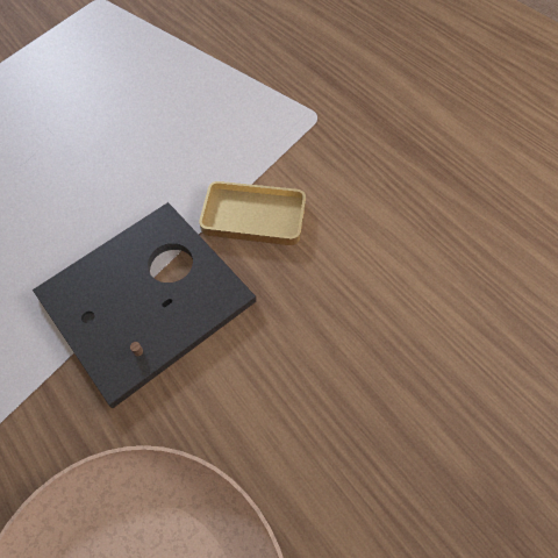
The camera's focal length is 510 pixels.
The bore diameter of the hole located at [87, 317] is 0.010 m.
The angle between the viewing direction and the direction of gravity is 29°.
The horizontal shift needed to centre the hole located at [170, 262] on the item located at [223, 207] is 0.083 m.
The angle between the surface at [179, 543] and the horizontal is 0°.
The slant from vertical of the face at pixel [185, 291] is 90°.
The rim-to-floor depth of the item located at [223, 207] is 0.008 m.
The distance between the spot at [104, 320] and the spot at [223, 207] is 0.140 m.
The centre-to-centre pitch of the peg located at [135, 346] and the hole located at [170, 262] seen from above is 0.077 m.
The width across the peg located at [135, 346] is 0.007 m.
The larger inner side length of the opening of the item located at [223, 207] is 0.080 m.
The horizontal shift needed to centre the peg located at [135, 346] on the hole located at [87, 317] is 0.051 m.
